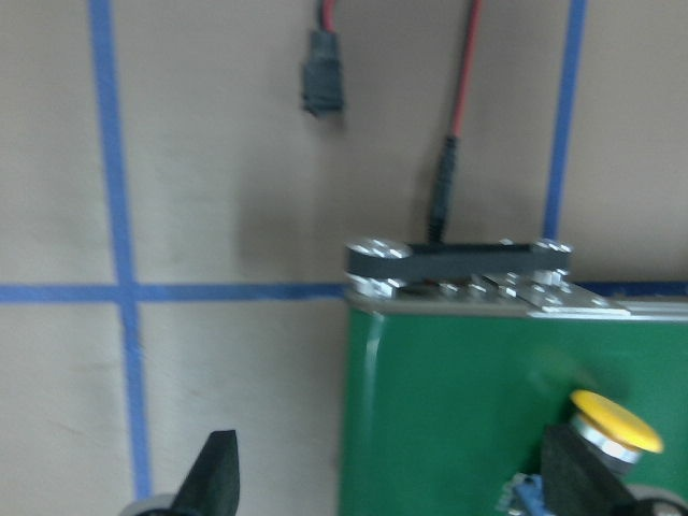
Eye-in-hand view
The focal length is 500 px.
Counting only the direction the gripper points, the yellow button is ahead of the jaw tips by 3 inches.
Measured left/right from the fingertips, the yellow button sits 4 inches right.
